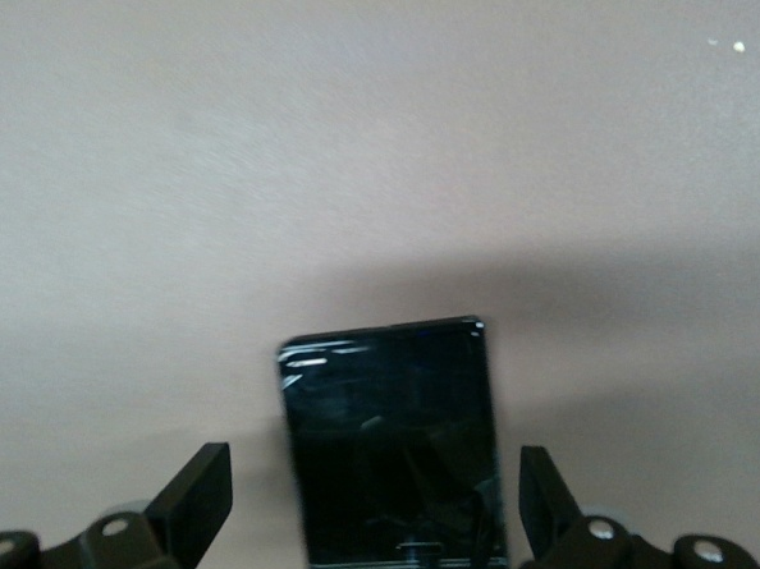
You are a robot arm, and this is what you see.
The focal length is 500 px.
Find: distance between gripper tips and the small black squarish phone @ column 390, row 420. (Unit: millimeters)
14
